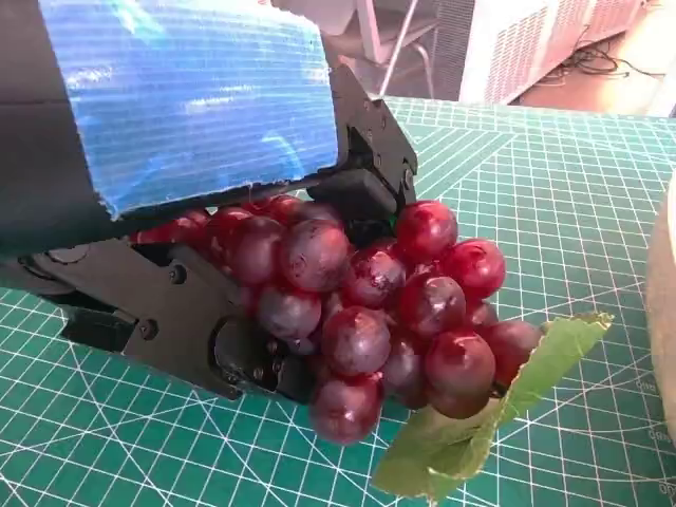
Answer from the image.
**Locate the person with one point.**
This image doesn't seem to have a person in it.

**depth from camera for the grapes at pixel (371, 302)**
Approximately 0.105 m

